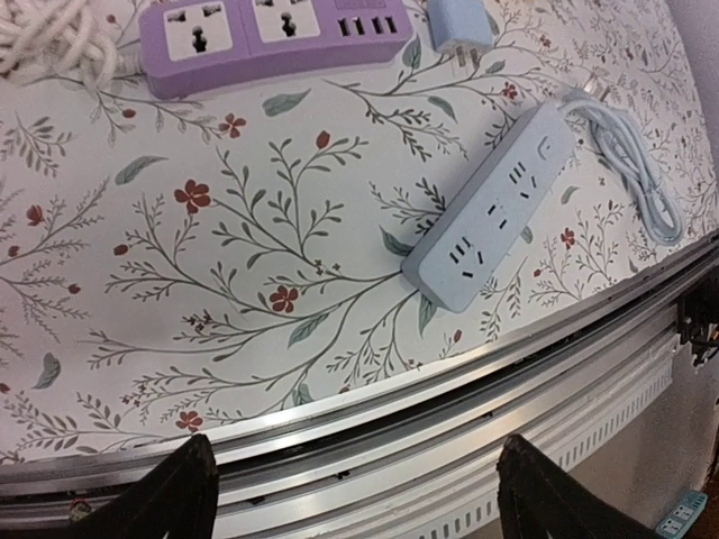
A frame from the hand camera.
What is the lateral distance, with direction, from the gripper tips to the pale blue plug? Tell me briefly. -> Approximately 2.7 inches right.
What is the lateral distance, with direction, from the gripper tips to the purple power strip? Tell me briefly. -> Approximately 3.1 inches left.
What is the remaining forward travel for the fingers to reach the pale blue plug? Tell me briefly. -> 8.3 inches along the approach axis.
